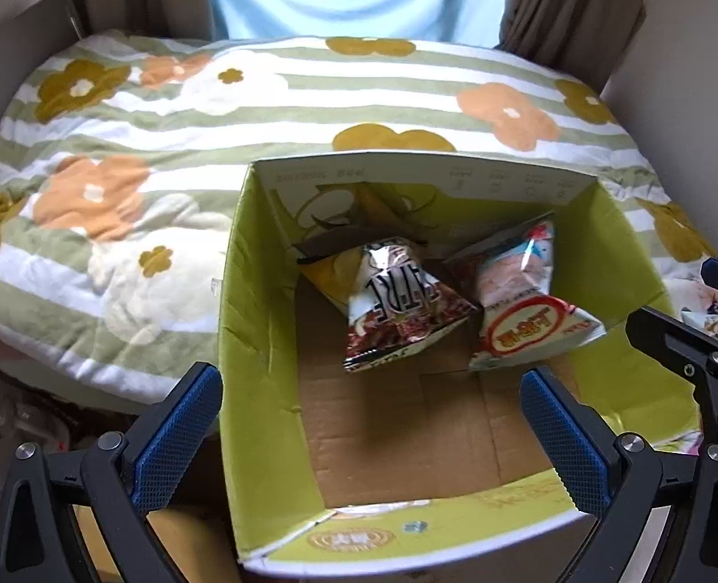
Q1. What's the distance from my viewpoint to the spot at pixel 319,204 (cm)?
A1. Around 28.5 cm.

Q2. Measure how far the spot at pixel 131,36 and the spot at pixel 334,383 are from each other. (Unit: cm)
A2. Around 128.4 cm.

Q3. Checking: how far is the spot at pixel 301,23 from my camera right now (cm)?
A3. Around 97.5 cm.

